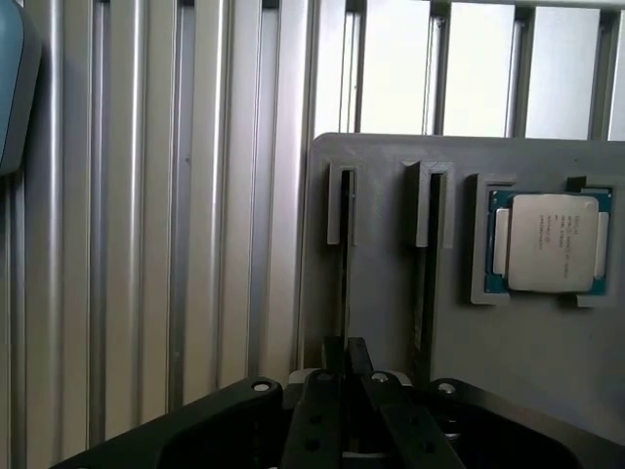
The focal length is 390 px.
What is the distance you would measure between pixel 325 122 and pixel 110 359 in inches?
6.19

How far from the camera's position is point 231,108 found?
0.604 feet

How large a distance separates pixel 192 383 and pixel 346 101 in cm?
15.7

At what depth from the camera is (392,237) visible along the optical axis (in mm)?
178

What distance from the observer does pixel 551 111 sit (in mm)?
181

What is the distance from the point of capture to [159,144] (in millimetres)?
185

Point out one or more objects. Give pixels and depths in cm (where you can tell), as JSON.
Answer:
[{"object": "grey holder", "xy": [392, 322], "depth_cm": 18.0}, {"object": "processor chip", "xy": [546, 243], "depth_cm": 16.3}, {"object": "ram", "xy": [345, 284]}]

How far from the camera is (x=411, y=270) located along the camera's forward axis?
0.586 feet

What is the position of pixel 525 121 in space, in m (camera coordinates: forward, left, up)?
(0.181, -0.102, 0.056)

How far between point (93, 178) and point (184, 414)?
0.472ft

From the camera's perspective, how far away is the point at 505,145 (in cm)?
17.5

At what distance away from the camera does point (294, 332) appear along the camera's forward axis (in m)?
0.188

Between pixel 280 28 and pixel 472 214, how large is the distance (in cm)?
12.5

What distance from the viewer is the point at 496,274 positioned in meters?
0.167

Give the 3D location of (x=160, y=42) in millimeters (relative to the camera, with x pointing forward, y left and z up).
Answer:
(183, 72, 94)
